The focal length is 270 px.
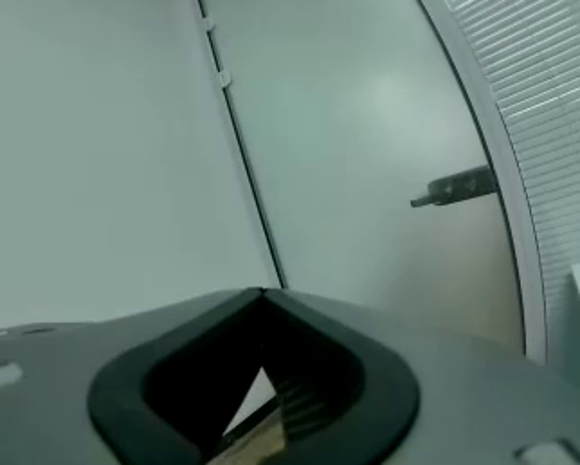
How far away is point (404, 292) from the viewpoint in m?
0.840

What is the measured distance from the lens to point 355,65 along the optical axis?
0.704 metres

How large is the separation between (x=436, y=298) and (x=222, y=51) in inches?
50.71

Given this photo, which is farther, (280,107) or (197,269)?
(197,269)

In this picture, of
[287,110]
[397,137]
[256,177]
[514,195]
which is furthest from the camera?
[256,177]

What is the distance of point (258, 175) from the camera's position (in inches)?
43.59

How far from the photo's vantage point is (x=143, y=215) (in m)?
1.051

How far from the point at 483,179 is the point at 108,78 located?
4.923ft

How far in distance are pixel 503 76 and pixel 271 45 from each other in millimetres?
785

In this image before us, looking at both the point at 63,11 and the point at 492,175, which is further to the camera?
the point at 63,11

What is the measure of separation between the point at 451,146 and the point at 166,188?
42.71 inches

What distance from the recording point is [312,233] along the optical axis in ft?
3.311

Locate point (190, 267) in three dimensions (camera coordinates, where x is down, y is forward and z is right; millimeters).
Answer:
(164, 1157, -428)

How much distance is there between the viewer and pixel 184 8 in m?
1.085

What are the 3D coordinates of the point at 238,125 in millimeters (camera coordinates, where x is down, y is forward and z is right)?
(-461, 1099, -222)

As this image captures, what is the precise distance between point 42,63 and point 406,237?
1.603m

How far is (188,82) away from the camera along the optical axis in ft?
3.948

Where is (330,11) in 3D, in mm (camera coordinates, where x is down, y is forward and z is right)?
(-688, 679, 149)

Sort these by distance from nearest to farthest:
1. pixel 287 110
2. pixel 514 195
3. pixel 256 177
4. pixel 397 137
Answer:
1. pixel 514 195
2. pixel 397 137
3. pixel 287 110
4. pixel 256 177

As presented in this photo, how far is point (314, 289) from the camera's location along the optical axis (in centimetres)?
107.8

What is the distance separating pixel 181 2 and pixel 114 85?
0.663 m

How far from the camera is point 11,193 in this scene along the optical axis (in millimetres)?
725
